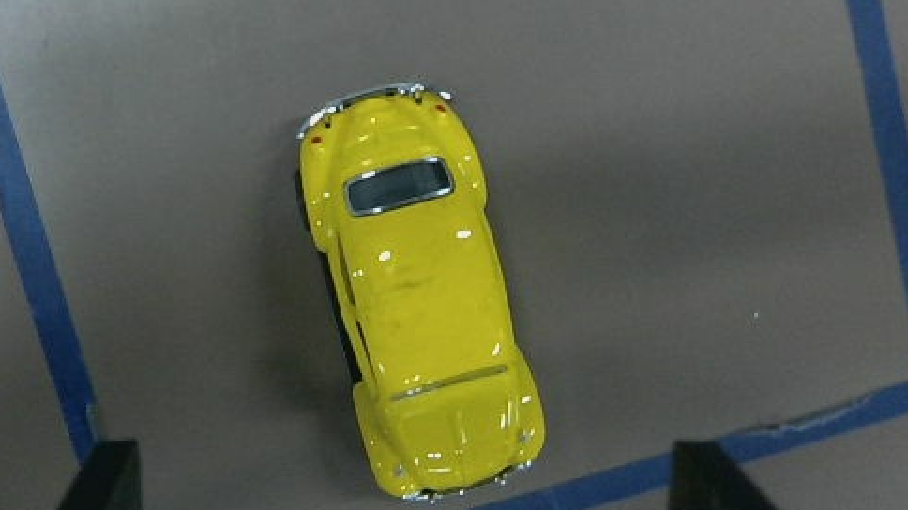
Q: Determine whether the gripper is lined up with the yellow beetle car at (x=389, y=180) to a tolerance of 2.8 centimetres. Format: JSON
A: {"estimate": false}
